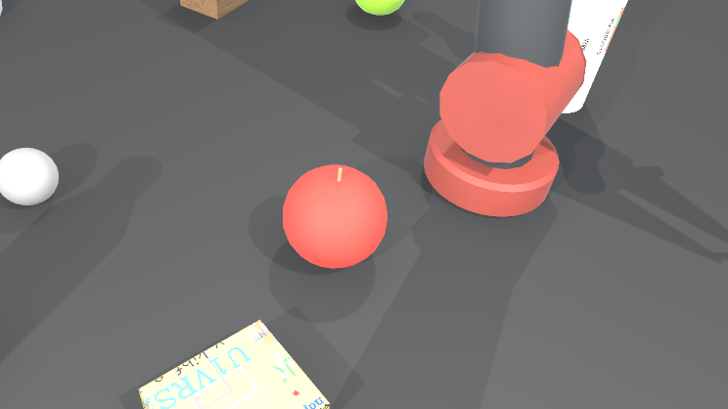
Depth estimate for the ball near (x=26, y=176), please. Tell me briefly.
The z-distance from the camera to the ball near (x=26, y=176) is 44 cm.

Depth estimate for the surface at (x=469, y=266), please. Tell me briefly.
The z-distance from the camera to the surface at (x=469, y=266) is 47 cm.

Depth estimate for the box near (x=236, y=399), please. Tell me briefly.
The z-distance from the camera to the box near (x=236, y=399) is 34 cm.

Depth estimate for the surface at (x=716, y=283), please. Tell me briefly.
The z-distance from the camera to the surface at (x=716, y=283) is 49 cm.

Depth estimate for the surface at (x=214, y=0), please. Tell me briefly.
The z-distance from the camera to the surface at (x=214, y=0) is 68 cm.

